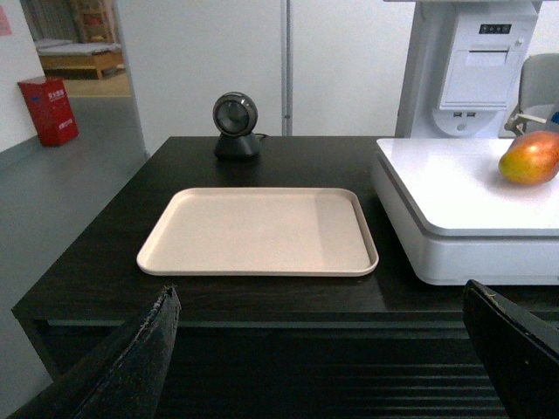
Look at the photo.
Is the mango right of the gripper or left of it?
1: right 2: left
1
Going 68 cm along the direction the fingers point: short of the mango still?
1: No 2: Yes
1
